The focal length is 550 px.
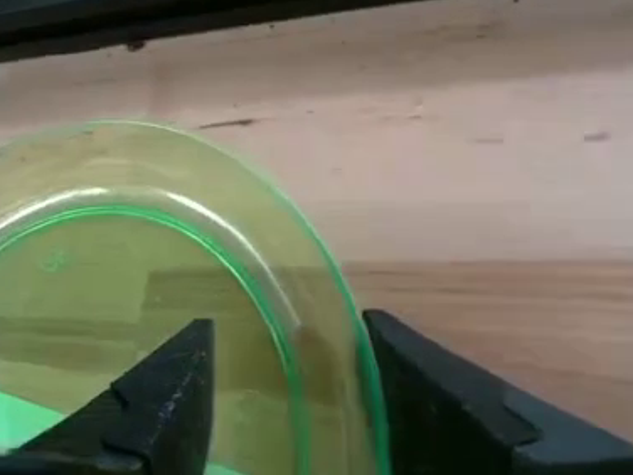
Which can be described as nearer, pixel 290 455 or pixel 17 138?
pixel 290 455

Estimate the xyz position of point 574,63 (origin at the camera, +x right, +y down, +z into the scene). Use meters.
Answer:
(0.046, -0.032, 0.106)

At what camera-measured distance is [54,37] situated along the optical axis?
5.60 inches

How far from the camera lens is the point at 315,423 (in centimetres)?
10.0

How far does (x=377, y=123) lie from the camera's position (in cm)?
11.1

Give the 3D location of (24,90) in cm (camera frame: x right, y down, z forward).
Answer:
(-7.8, -4.0, 13.8)

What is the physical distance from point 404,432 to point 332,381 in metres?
0.017

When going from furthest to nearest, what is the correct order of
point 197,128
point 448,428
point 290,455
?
point 197,128, point 290,455, point 448,428

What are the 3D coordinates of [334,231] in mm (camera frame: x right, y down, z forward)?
(3, -1, 107)

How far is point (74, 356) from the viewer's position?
11.4cm

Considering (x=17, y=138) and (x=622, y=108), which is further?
(x=17, y=138)

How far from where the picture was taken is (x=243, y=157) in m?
0.116

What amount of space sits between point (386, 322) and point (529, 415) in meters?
0.034

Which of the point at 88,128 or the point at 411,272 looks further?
the point at 88,128

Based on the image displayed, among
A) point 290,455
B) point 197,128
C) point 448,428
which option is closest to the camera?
point 448,428

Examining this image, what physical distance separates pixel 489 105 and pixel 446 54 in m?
0.014

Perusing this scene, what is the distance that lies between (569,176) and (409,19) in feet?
0.149

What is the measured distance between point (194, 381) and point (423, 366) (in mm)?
34

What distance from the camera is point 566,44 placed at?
0.108m

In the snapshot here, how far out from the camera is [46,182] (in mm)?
127

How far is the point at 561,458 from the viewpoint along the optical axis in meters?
0.059

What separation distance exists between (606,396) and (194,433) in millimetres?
62

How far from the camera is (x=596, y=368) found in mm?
90
